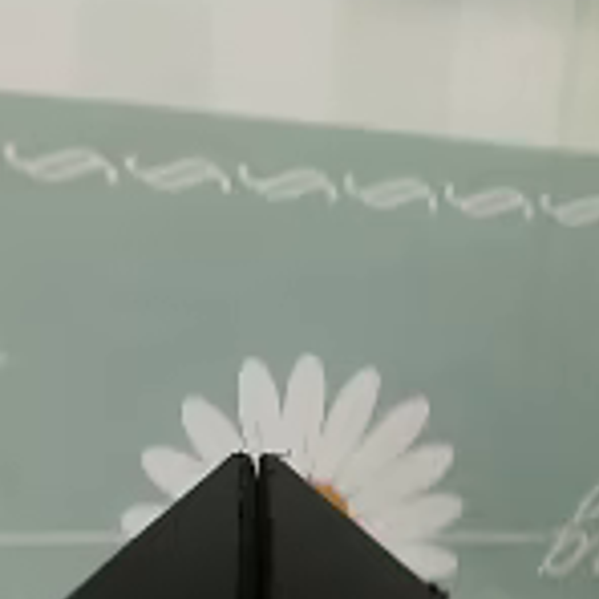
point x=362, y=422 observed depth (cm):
32.9
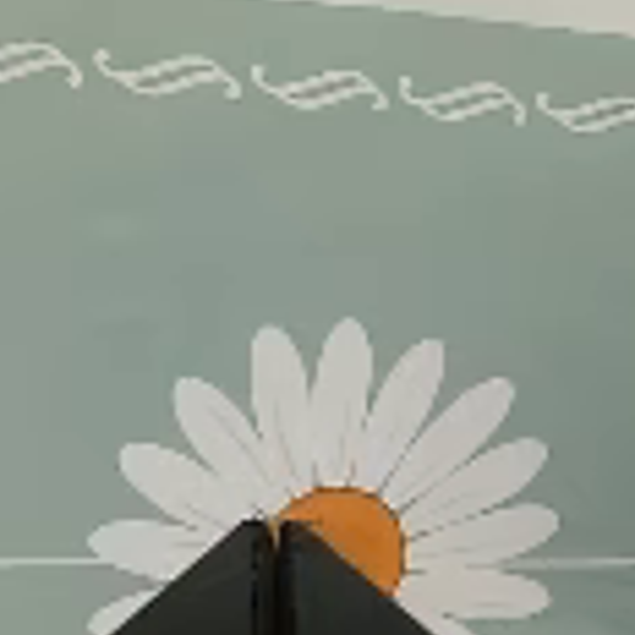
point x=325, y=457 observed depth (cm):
32.0
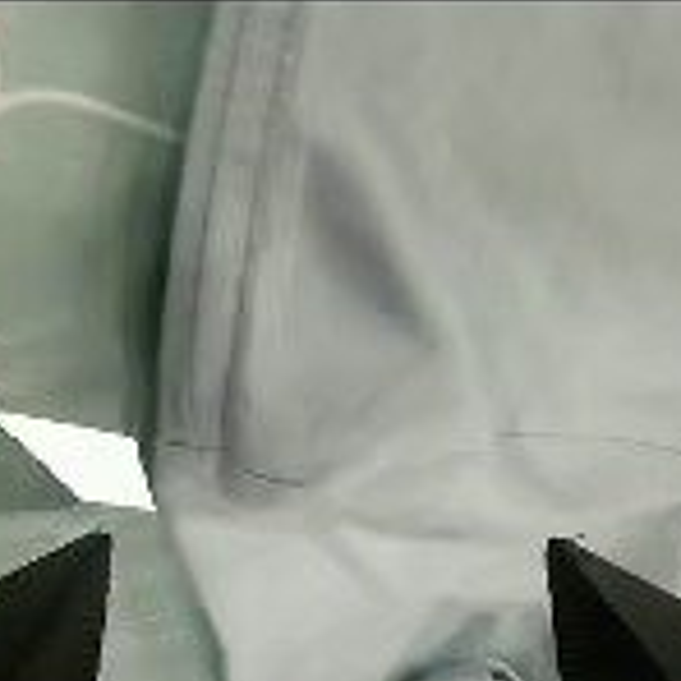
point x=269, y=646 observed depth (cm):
23.3
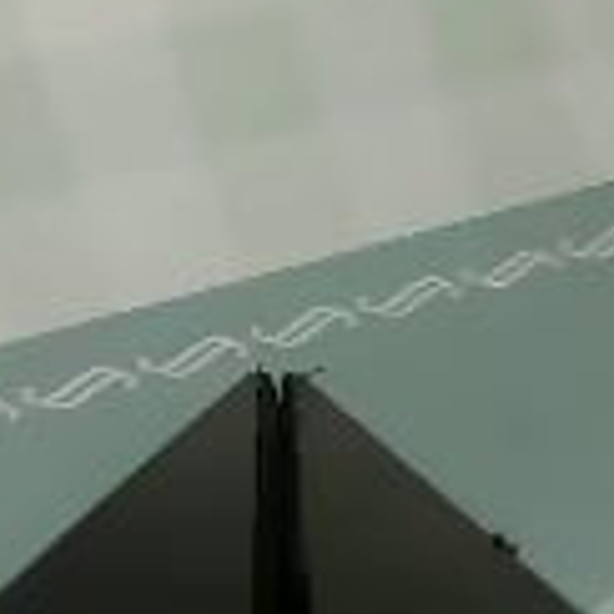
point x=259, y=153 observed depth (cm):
37.1
